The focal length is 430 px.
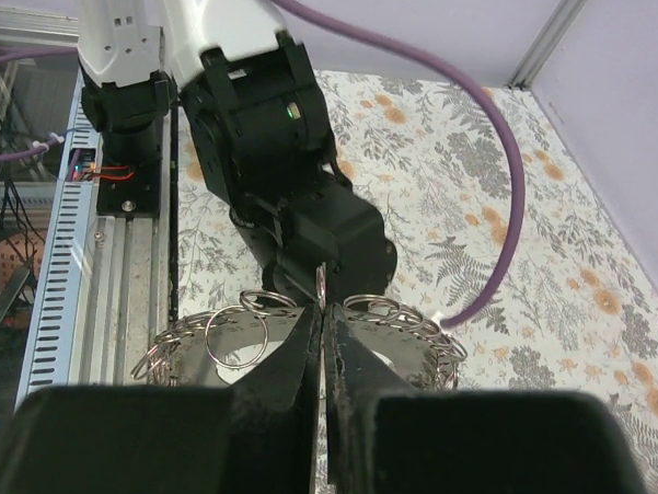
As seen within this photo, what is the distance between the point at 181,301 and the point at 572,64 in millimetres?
845

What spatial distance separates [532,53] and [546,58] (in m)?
0.031

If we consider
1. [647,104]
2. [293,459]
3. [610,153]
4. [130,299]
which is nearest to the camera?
[293,459]

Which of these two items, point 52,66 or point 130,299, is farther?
point 52,66

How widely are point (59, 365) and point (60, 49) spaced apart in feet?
1.609

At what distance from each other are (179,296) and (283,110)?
11.74 inches

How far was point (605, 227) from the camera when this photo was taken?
718 mm

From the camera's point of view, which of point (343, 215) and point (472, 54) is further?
point (472, 54)

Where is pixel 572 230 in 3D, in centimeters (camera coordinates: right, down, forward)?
(39.3, -2.6, 69.1)

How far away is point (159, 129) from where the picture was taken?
1.929 feet

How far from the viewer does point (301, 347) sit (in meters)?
0.100

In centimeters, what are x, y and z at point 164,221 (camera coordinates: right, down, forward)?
(-20.1, -3.1, 52.3)

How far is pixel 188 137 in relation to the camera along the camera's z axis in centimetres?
60.6

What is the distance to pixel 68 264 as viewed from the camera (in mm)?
461

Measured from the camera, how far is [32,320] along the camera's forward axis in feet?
1.377

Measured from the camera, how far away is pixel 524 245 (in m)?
0.645

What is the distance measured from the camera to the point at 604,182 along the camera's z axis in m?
0.769

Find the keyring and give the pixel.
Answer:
(219,332)
